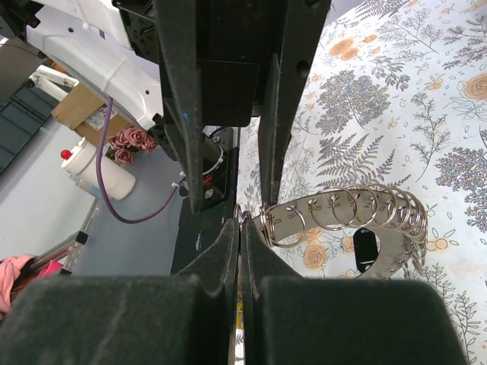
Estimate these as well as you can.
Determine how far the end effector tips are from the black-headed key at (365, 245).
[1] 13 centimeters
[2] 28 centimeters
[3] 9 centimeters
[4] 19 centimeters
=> [4]
